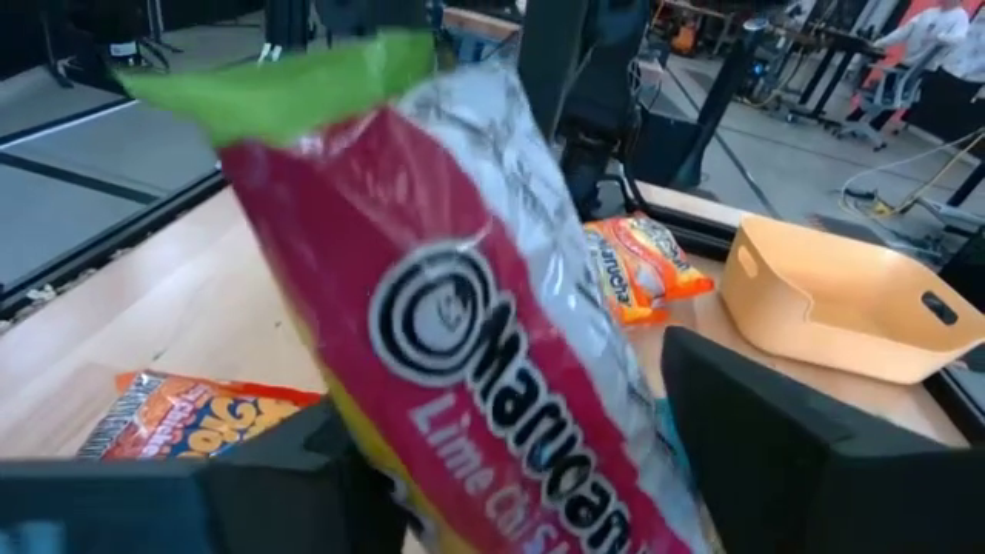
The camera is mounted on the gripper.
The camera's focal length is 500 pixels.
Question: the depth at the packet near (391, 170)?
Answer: 5.6cm

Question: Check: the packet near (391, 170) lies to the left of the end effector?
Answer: Yes

